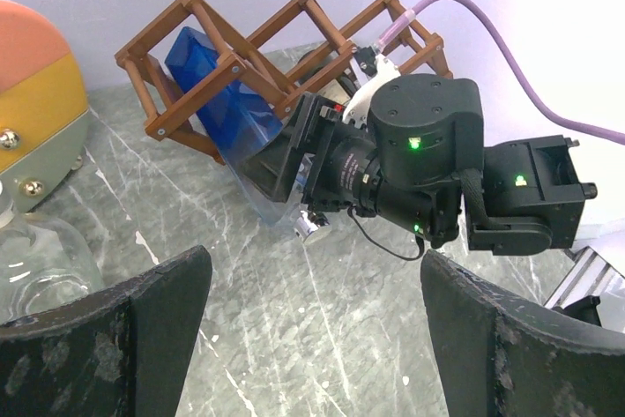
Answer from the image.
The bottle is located 27.4 cm from the end effector's fingertips.
